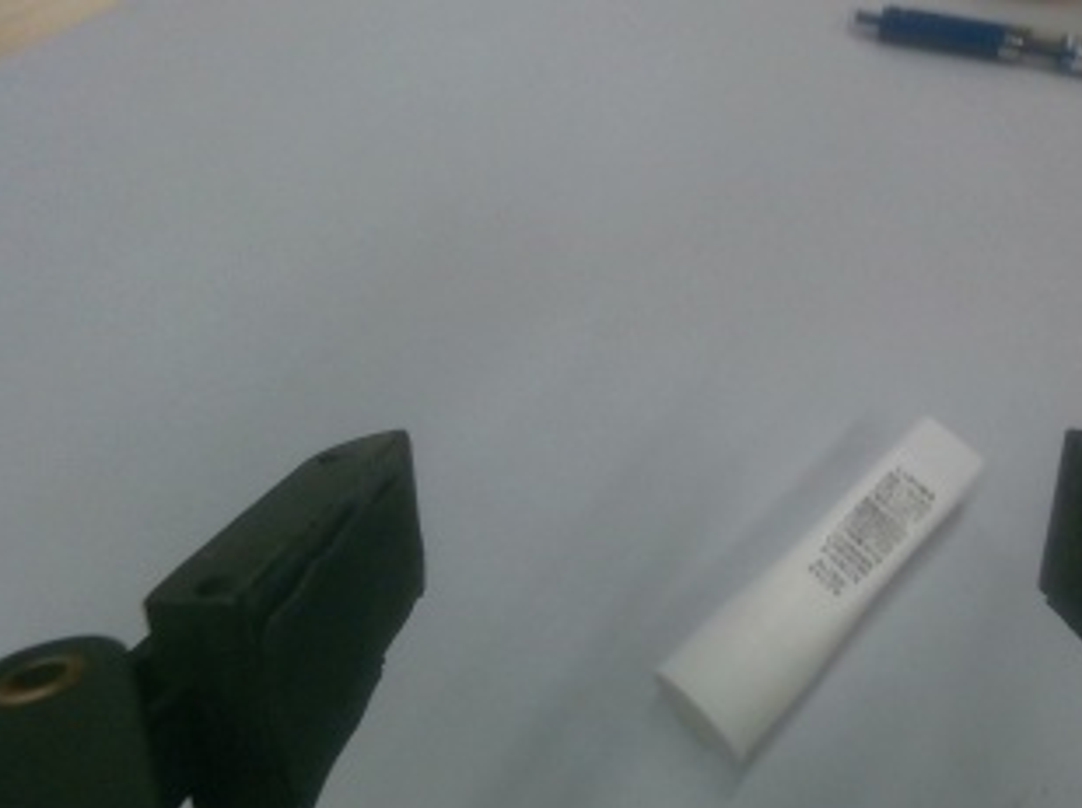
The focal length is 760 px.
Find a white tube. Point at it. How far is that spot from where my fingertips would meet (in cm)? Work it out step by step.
Where the fingertips would meet: at (720, 470), depth ≈ 11.4 cm
White tube: at (824, 585), depth ≈ 16.7 cm
Forward = object depth − fingertip depth = 16.7 − 11.4 = 5.3 cm
Right of the fingertips ≈ 2.7 cm
Down from the fingertips ≈ 2.9 cm
Total distance = √(forward² + right² + down²) = √(5.3² + 2.7² + 2.9²) = 6.6 cm
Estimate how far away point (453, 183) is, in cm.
23.8
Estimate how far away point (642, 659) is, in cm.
17.4
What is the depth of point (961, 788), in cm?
16.3
